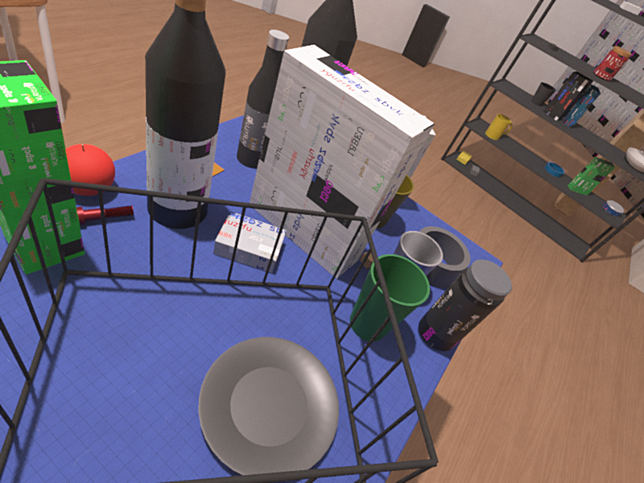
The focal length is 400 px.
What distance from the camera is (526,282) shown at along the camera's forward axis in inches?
70.19

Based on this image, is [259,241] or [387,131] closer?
[387,131]

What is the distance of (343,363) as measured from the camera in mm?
522

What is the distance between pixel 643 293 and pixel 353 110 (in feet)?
7.269

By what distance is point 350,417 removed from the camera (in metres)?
0.478

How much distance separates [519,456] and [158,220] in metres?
1.241

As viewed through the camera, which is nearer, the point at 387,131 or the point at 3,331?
the point at 3,331

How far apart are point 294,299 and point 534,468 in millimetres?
1091

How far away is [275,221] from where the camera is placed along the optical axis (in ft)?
2.138

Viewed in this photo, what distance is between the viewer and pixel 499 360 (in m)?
1.438

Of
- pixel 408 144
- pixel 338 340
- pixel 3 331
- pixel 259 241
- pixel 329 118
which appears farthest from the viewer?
pixel 259 241

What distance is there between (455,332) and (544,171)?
1.811 meters

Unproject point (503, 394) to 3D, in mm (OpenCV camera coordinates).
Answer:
(604, 511, 1343)

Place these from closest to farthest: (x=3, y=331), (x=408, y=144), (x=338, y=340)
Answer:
(x=3, y=331) < (x=408, y=144) < (x=338, y=340)

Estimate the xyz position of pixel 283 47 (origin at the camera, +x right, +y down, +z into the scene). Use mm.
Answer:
(-57, -291, 604)

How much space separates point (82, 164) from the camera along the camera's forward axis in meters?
0.542

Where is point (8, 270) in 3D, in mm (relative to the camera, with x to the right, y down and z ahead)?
(-373, 34, 480)

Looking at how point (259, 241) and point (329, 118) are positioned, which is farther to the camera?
point (259, 241)

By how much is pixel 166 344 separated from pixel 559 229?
221.7cm

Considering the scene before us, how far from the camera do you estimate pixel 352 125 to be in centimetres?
48.1

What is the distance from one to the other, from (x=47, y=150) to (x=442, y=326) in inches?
19.87

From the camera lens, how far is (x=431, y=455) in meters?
0.324

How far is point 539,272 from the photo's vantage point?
6.098 ft
